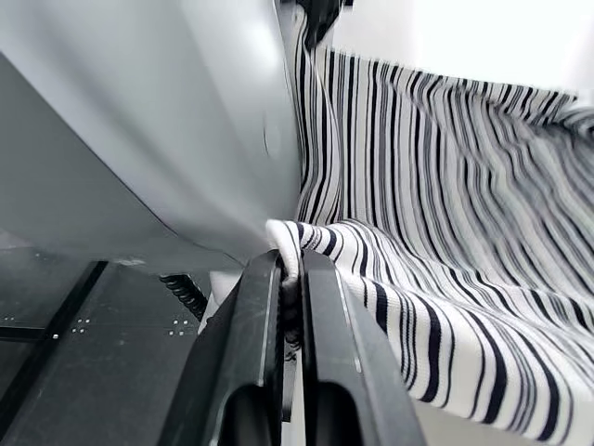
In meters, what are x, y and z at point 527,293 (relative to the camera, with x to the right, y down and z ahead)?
(0.135, 0.032, 0.163)

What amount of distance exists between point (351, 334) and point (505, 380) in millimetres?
64

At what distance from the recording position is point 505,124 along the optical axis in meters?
0.23

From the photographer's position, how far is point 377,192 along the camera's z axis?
228 mm

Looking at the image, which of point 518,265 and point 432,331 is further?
point 518,265

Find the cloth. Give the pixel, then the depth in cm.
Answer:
(445, 232), 20.3 cm

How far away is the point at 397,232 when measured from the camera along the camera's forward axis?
208mm

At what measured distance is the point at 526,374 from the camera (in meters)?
0.09

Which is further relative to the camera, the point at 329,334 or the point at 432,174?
the point at 432,174

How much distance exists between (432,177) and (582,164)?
4.09 inches

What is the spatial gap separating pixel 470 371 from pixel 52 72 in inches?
6.06

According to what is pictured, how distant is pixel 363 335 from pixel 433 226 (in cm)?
17.1

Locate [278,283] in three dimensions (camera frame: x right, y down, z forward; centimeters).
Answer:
(-0.5, 1.2, 7.6)

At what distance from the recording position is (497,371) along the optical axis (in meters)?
0.09

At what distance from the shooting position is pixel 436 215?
0.21m

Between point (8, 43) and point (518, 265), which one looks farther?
point (518, 265)

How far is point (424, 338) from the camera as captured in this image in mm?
92

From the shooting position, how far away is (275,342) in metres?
0.06
